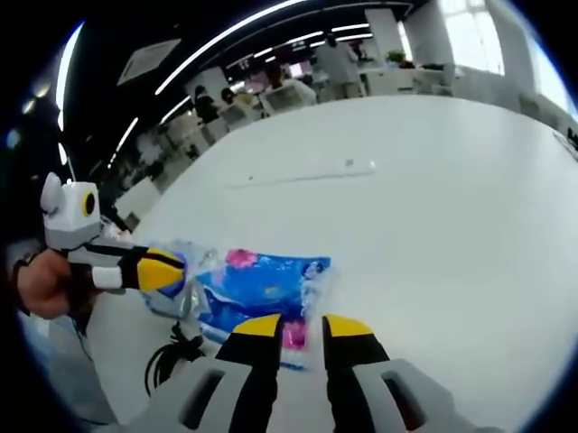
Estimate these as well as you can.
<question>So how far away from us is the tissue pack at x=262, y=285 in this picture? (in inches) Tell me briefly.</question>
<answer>It's about 6.8 inches away.</answer>
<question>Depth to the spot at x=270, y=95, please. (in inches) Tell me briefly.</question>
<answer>About 71.0 inches from the camera.</answer>
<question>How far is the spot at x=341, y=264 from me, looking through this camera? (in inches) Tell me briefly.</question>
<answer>I'd estimate 7.2 inches.</answer>
